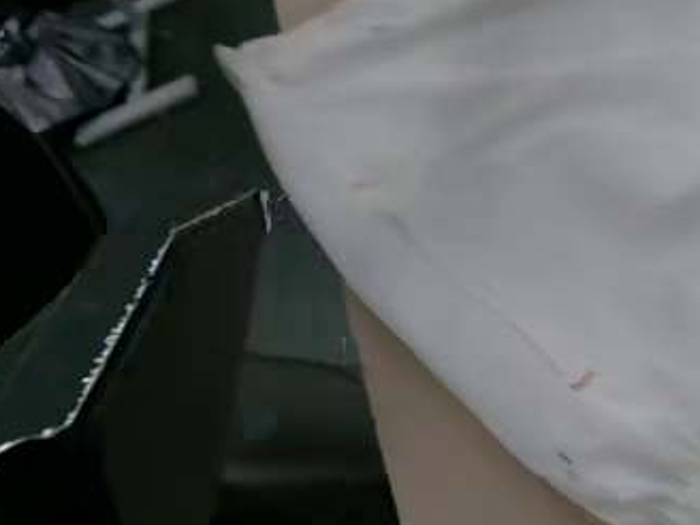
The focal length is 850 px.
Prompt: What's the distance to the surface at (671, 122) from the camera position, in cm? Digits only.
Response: 30.7

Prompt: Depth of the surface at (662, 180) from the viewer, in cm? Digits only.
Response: 29.4

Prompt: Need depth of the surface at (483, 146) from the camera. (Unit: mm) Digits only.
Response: 346

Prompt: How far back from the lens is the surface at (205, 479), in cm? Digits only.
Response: 8.1

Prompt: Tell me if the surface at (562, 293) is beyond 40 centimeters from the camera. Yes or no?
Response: no

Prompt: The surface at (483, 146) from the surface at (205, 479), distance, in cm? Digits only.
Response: 28.2

